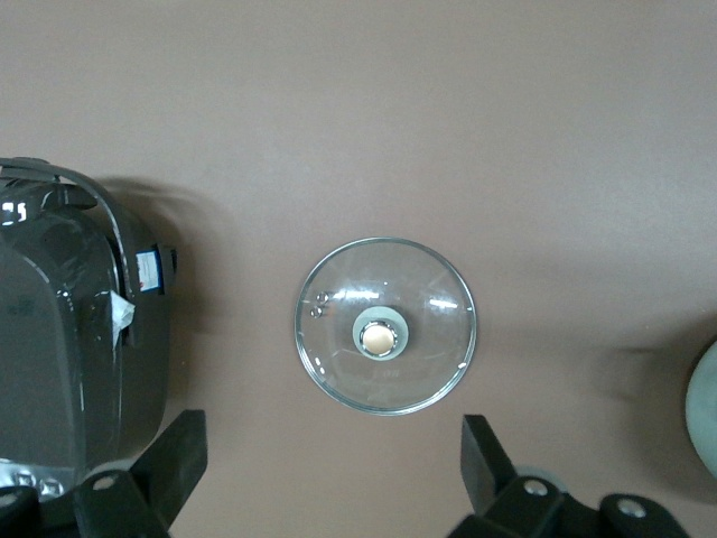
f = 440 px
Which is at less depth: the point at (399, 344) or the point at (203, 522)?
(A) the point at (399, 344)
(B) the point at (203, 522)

A

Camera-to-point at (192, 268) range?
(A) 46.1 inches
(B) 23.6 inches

B

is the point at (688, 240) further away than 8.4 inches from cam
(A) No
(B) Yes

B

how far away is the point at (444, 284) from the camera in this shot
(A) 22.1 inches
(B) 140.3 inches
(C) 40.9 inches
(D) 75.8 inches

A

